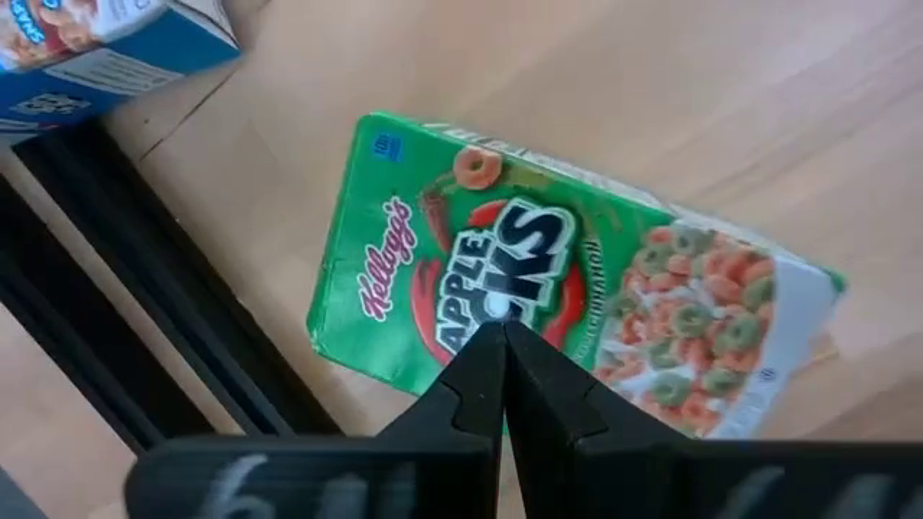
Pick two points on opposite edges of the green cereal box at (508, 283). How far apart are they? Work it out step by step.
Actual span ≈ 13.3 cm
Edge pixels: (332, 226), (789, 374)
Span in pixels = sqrt((789 - 332)^2 + (374 - 226)^2) = 480 px
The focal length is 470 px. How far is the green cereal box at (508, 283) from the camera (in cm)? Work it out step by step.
Depth = focal length * actual span / span in pixels = 470 * 13.3 / 480 = 13.0 cm
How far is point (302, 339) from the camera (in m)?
0.193
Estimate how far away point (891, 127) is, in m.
0.134
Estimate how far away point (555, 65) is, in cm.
14.6
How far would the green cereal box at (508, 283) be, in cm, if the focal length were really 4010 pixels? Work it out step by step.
Depth = focal length * actual span / span in pixels = 4010 * 13.3 / 480 = 111.1 cm
